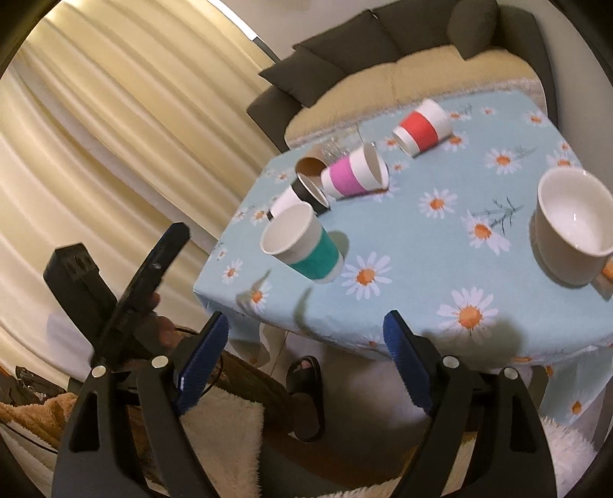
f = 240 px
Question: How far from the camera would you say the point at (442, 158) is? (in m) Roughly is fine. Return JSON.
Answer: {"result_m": 0.30}

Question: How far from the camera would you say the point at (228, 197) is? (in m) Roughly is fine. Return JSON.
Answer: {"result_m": 1.13}

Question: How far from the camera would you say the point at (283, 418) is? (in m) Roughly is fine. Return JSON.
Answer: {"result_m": 0.47}

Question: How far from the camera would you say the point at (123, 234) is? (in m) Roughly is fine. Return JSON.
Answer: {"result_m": 0.74}

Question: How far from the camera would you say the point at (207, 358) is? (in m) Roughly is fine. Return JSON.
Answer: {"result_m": 0.08}

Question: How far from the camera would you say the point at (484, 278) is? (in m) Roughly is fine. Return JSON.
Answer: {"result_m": 0.18}

